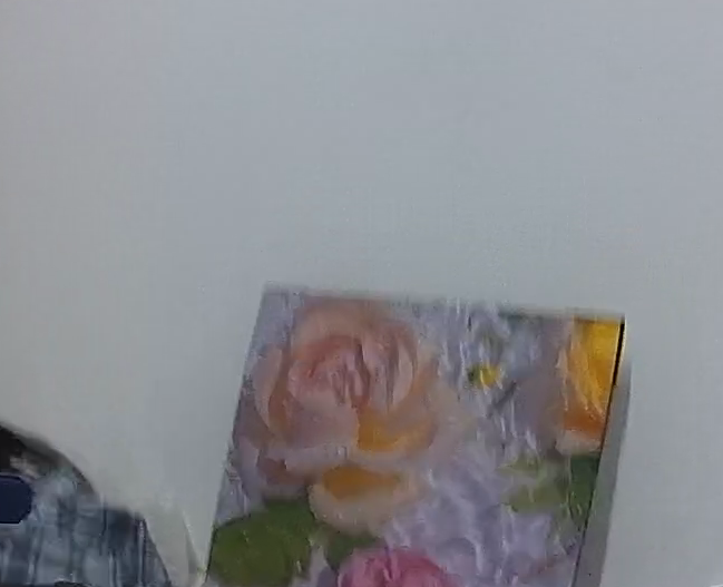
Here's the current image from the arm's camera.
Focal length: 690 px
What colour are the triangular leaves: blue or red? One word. Green
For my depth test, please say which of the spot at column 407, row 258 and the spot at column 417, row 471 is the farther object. spot at column 407, row 258
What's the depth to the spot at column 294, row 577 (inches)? 18.5
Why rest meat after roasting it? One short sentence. Resting helps the meat keep its juices when it is cut.
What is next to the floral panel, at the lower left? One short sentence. A dark, plaid-patterned thing is to the left of the floral panel.
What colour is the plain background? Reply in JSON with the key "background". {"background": "light grey"}
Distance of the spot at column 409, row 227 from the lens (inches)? 20.9
